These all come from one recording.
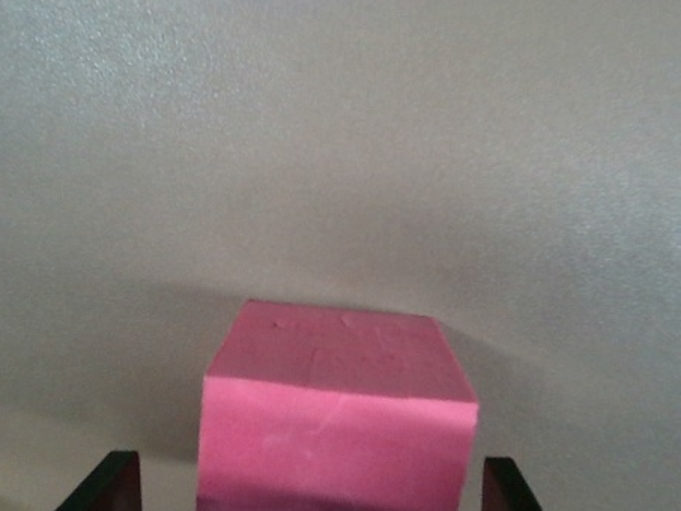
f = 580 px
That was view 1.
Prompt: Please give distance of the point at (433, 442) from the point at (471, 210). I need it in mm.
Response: approx. 76mm

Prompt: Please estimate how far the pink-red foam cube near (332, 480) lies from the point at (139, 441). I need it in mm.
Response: approx. 90mm

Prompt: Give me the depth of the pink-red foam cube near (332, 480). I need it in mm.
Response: approx. 129mm

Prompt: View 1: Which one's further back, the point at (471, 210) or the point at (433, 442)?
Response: the point at (471, 210)

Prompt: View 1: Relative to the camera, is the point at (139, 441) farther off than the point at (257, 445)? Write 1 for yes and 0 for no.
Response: 1

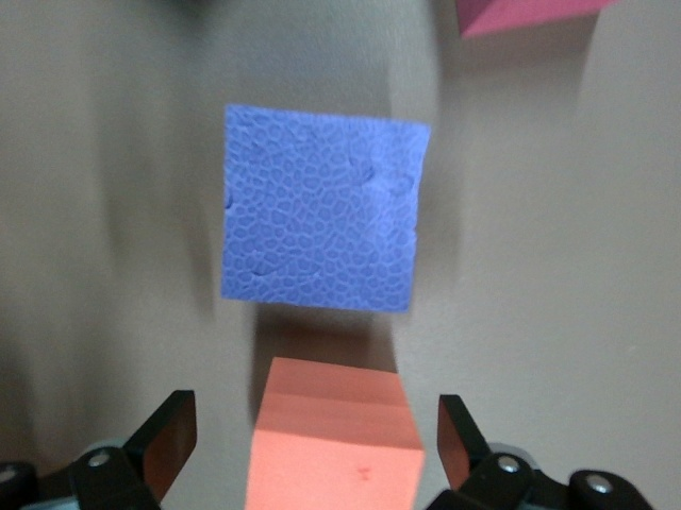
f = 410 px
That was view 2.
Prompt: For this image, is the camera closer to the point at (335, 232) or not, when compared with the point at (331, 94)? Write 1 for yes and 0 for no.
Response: 1

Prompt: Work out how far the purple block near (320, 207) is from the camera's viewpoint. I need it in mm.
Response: approx. 126mm

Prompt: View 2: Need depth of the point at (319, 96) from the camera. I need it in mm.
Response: approx. 176mm

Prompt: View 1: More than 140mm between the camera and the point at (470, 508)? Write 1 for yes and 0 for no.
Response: 1

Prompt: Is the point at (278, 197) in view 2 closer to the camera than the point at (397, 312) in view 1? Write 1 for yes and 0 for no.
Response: 1

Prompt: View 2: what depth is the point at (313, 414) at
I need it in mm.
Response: approx. 154mm

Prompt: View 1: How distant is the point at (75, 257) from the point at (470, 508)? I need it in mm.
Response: approx. 153mm

